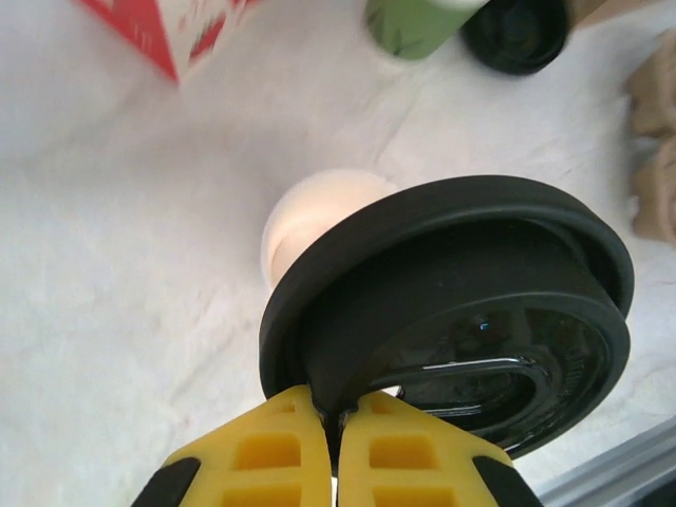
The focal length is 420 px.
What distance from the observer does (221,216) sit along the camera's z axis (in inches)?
11.96

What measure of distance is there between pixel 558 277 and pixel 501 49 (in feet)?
1.141

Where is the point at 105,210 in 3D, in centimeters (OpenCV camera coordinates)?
(-15.8, -3.1, 28.6)

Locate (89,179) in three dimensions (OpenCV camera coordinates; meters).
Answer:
(-0.169, -0.053, 0.285)

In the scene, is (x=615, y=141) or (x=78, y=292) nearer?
(x=78, y=292)

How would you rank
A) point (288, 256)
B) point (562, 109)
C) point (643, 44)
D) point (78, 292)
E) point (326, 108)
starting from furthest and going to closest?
point (643, 44), point (562, 109), point (326, 108), point (78, 292), point (288, 256)

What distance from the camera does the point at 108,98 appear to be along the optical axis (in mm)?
293

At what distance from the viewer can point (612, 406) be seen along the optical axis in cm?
36.7

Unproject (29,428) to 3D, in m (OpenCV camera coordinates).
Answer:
(-0.194, 0.111, 0.263)

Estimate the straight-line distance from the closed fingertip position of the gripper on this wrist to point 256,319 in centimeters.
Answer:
21.7

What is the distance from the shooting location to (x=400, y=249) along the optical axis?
0.076 metres

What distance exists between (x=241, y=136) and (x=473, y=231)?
269 mm

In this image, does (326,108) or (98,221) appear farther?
(326,108)

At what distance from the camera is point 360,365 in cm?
7.1

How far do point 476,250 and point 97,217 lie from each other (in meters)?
0.284

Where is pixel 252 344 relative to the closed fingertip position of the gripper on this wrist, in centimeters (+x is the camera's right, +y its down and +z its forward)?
(-5.8, 3.0, 20.8)

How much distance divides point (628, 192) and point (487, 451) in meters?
0.429

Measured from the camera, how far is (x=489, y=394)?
0.101 meters

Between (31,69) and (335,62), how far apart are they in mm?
219

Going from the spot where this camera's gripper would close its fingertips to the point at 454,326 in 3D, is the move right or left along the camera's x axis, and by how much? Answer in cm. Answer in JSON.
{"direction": "right", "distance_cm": 2.2}

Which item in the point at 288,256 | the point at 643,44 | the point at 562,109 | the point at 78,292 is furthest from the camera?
the point at 643,44

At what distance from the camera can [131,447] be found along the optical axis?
0.904ft

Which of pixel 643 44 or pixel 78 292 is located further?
pixel 643 44

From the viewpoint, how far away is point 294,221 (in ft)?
0.684

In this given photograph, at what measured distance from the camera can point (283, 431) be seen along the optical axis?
72 mm

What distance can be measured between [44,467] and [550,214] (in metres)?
0.326

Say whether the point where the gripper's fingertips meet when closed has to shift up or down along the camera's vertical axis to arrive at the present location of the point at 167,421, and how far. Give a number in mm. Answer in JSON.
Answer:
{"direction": "down", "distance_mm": 79}
